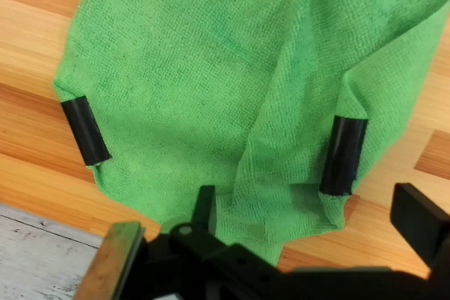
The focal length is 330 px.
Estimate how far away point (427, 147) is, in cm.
20.7
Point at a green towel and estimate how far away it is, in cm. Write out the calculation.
Pixel: (179, 97)
Endpoints: (73, 132), (402, 132)
Span in the image = 402 - 73 = 329 px
Real span ≈ 21.7 cm
Distance = focal length * real span / span in the image = 330 * 21.7 / 329 = 21.8 cm
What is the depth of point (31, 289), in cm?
21.9
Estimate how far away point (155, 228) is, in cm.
26.7
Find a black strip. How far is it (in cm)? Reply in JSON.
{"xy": [344, 155], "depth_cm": 19.2}
